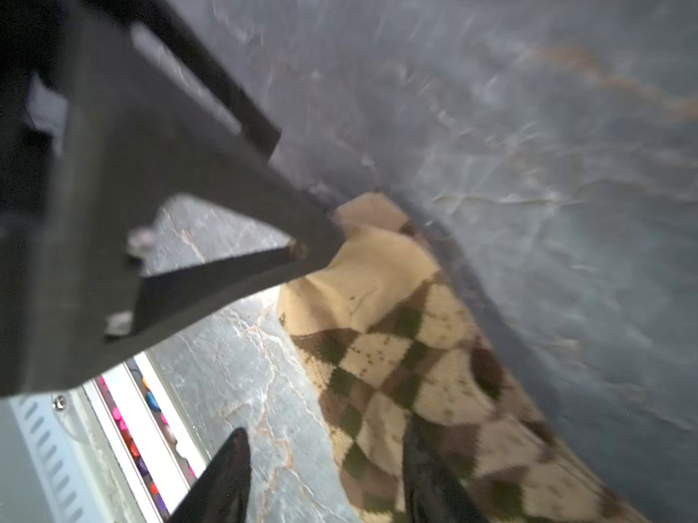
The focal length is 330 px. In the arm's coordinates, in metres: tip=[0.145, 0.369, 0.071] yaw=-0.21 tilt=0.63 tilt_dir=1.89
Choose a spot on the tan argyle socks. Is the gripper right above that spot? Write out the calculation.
Tan argyle socks: pixel (409, 365)
Spot straight below the gripper: (360, 403)
Offset right in the picture ~ 0.020 m
Offset up in the picture ~ 0.017 m
Picture right, in the arm's axes = (cos(yaw), sin(yaw)) = (cos(-0.21), sin(-0.21)) = (0.978, -0.208)
Picture up, in the arm's axes = (-sin(yaw), cos(yaw)) = (0.208, 0.978)
Move = offset right * picture right + offset up * picture up = 0.020 * (0.978, -0.208) + 0.017 * (0.208, 0.978) = (0.023, 0.012) m
Goal = tip + move = (0.145, 0.369) + (0.023, 0.012) = (0.168, 0.381) m
Distance to move = sqrt(0.023**2 + 0.012**2) = 0.026 m
Lined up (within 0.02 m)? 0.026 >= 0.02, so no
